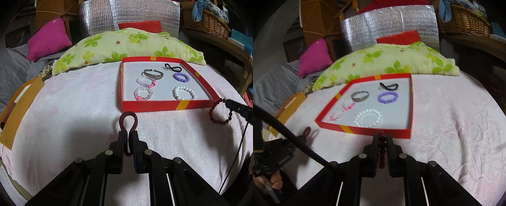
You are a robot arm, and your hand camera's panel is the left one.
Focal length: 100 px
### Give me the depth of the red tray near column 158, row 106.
18.2 cm

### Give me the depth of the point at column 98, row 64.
40.9 cm

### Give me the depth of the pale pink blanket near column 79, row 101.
22.7 cm

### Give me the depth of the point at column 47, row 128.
17.5 cm

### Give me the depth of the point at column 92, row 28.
69.6 cm

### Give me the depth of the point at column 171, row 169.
6.3 cm

